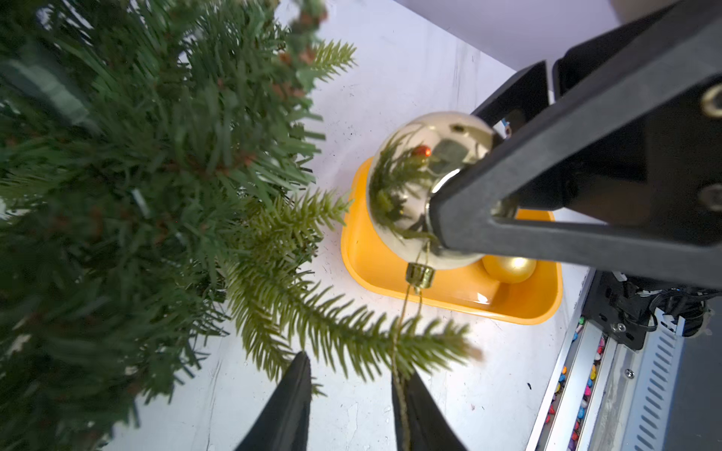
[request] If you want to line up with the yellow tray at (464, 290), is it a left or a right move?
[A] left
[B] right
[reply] [B]
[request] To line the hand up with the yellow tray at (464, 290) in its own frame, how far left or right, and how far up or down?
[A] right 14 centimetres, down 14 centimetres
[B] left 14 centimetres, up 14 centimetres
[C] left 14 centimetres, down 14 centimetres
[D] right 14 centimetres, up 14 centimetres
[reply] [A]
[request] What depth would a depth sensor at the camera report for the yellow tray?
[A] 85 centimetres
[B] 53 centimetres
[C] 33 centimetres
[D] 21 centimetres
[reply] [C]
